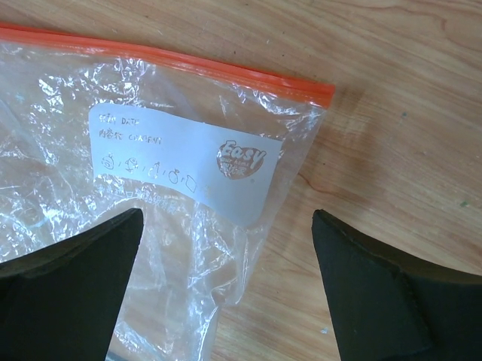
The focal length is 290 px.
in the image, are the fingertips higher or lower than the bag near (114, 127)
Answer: In the image, the fingertips appear lower than the bag near (114, 127).
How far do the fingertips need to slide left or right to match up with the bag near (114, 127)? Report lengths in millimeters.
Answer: That's 82 millimeters left.
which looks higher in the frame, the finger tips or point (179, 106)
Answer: In the frame, point (179, 106) appears higher than the finger tips.
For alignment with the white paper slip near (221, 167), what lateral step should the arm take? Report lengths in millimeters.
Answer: 3 millimeters left, roughly.
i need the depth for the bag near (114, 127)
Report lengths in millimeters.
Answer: Maybe 207 millimeters.
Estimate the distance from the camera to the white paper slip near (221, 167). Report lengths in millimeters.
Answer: About 165 millimeters from the camera.
